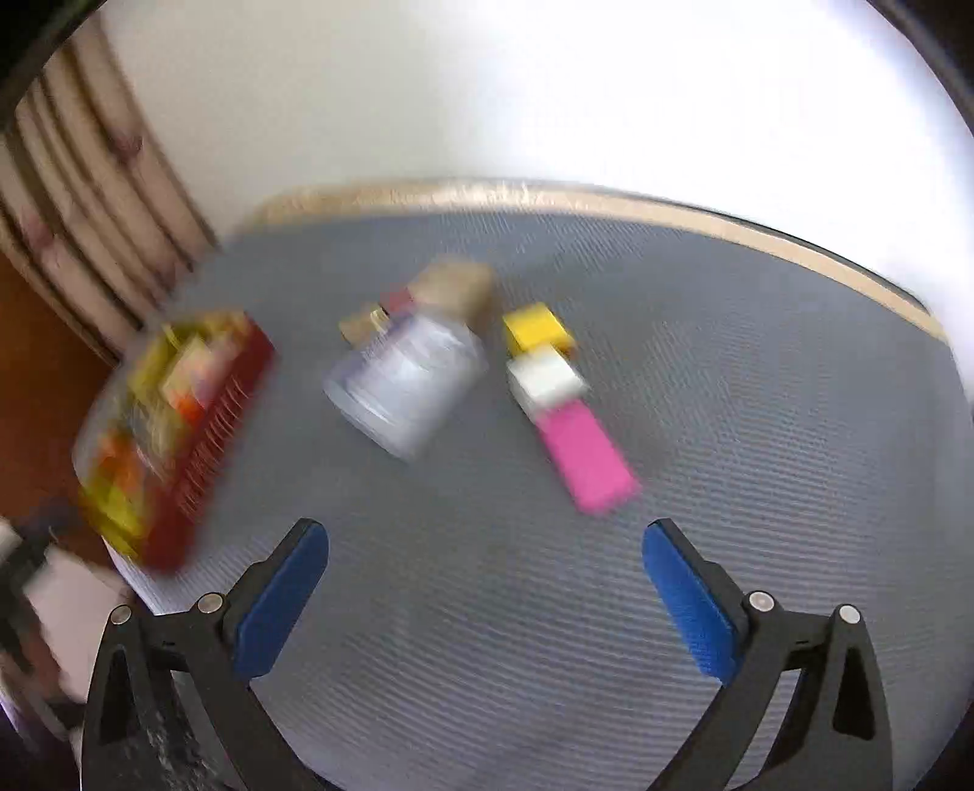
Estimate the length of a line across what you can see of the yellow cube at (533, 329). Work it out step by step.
Real size ≈ 3.7 cm
Edges: (506, 330), (566, 329)
Size in the image = √((566 − 506)² + (330 − 329)²) = 60 px
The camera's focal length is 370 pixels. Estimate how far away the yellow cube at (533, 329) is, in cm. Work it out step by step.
Distance from the camera = focal length × real size ÷ size in the image = 370 × 3.7 ÷ 60 = 22.8 cm
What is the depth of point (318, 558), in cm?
9.2
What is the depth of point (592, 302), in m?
0.264
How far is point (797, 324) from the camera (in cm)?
22.0
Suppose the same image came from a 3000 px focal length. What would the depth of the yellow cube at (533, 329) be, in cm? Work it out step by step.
Distance from the camera = focal length × real size ÷ size in the image = 3000 × 3.7 ÷ 60 = 185.0 cm
